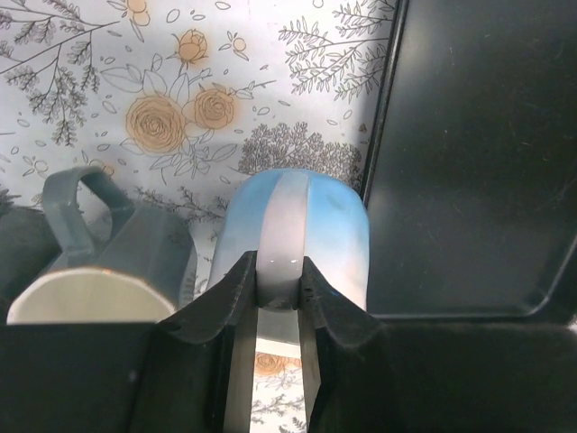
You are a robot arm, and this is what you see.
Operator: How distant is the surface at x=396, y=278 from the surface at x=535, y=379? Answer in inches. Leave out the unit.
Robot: 11.7
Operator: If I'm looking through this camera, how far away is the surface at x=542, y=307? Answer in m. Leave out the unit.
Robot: 0.351
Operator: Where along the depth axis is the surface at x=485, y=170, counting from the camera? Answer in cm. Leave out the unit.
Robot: 28.1
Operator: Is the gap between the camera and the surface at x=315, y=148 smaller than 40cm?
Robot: Yes.
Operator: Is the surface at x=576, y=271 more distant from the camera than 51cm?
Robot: No.
